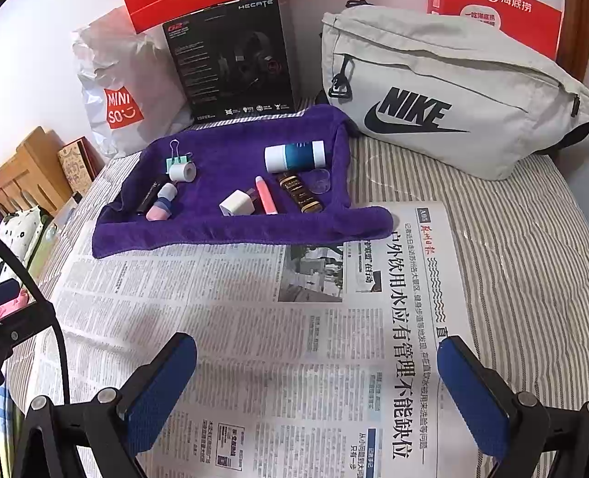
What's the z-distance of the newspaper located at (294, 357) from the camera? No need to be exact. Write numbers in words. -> Twenty-two centimetres
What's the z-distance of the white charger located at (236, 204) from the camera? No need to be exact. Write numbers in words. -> Thirty-one centimetres
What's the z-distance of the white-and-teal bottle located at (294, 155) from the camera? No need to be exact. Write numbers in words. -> Thirty-four centimetres
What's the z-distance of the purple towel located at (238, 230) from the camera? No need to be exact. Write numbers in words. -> Twenty-nine centimetres
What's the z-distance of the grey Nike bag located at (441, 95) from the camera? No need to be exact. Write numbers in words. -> Twenty-eight centimetres
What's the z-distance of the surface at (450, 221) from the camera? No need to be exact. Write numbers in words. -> Twenty-seven centimetres
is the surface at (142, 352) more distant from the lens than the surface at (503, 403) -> Yes
